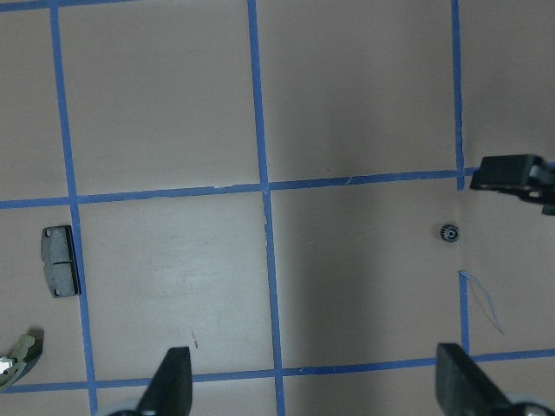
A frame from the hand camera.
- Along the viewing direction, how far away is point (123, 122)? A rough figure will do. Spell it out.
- Nineteen inches
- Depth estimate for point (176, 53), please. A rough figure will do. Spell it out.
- Nineteen inches
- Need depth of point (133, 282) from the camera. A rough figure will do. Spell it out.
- Twenty inches
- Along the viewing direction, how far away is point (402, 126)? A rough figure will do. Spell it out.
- Nineteen inches
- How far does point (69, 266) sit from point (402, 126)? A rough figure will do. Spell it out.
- Seventeen inches
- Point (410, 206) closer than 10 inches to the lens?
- No
